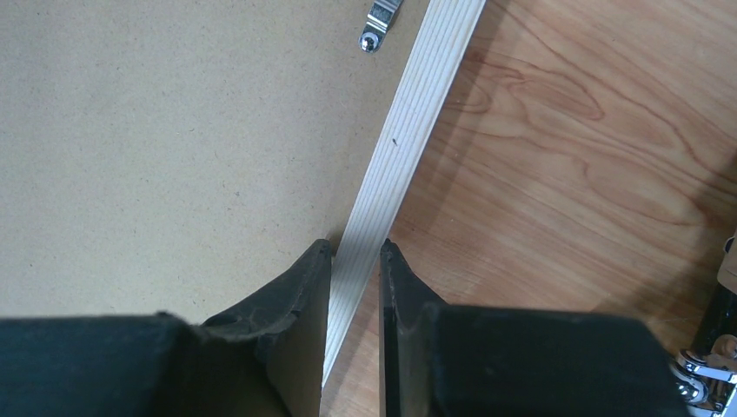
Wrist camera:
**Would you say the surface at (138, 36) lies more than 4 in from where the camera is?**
Yes.

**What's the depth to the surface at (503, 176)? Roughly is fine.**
14 cm.

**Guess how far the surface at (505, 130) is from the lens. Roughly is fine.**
14 cm.

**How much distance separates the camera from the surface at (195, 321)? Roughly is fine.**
19 cm.

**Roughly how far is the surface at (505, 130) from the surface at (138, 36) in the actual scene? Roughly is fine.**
15 cm.

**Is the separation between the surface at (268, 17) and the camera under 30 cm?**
Yes.

